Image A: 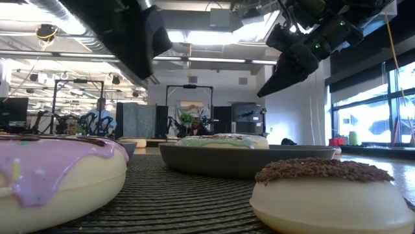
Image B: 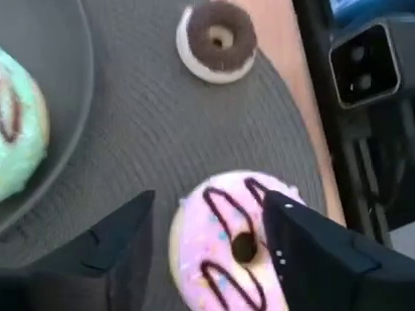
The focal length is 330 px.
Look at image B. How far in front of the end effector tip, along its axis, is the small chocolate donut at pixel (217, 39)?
approx. 0.104 meters
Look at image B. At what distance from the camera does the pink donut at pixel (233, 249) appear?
approx. 0.159 meters
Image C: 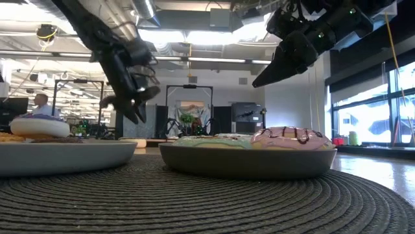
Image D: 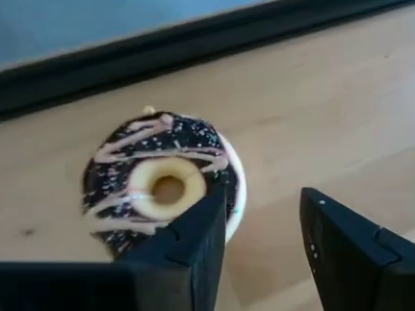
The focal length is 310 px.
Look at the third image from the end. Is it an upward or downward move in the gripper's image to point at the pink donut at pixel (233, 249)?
down
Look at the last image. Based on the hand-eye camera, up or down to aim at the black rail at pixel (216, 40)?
up
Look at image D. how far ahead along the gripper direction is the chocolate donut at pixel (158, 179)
approx. 0.043 meters
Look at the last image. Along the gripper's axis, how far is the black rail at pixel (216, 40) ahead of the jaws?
approx. 0.110 meters
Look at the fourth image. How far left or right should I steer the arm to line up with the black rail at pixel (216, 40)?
0.023 meters left
